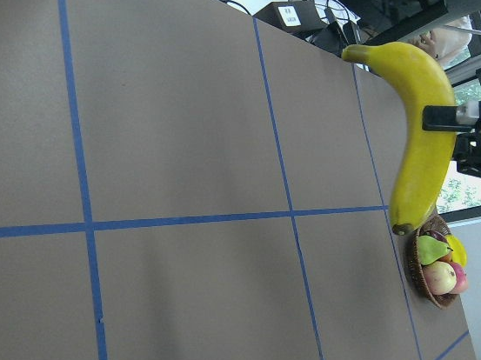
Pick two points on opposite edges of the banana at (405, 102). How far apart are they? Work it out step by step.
Physical size ~ 17.2 cm
Opposite edges: (388, 43), (435, 204)
Size in pixels = sqrt((435 - 388)**2 + (204 - 43)**2) = 168 px
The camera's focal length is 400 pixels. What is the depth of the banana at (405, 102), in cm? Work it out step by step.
Depth = focal length * physical size / size in pixels = 400 * 17.2 / 168 = 41.0 cm
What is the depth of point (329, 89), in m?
0.96
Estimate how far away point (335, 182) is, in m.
0.87
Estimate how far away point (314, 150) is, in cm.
84.5
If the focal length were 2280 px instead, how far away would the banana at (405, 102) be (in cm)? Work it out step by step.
Depth = focal length * physical size / size in pixels = 2280 * 17.2 / 168 = 233.4 cm
